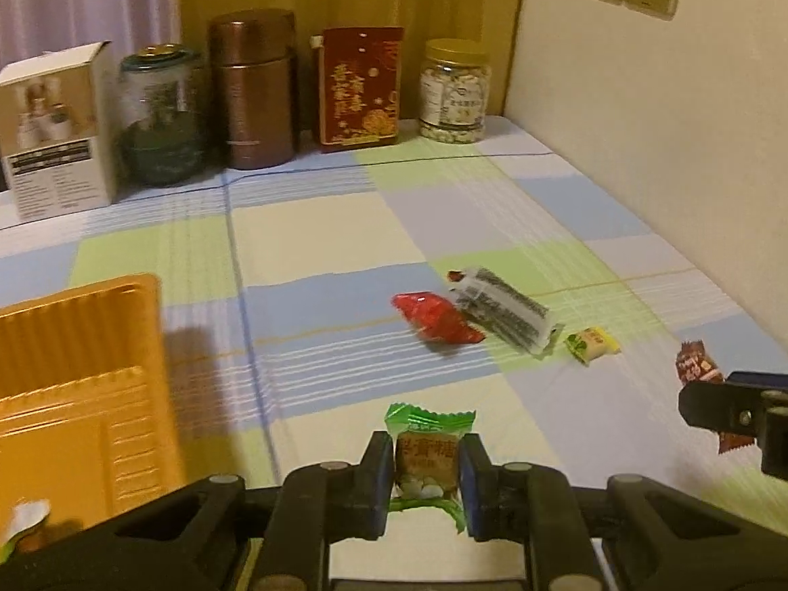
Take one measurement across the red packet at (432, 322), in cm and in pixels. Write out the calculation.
Real span ≈ 3.3 cm
Edges: (419, 337), (451, 304)
Span in pixels = √((451 − 419)² + (337 − 304)²) = 46 px
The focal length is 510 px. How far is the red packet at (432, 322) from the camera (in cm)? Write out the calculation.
Distance from the camera = focal length × real span ÷ span in pixels = 510 × 3.3 ÷ 46 = 36.6 cm
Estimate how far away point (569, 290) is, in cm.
45.2
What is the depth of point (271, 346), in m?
0.372
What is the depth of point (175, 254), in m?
0.450
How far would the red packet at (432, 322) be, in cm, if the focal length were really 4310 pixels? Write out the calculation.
Distance from the camera = focal length × real span ÷ span in pixels = 4310 × 3.3 ÷ 46 = 309.2 cm
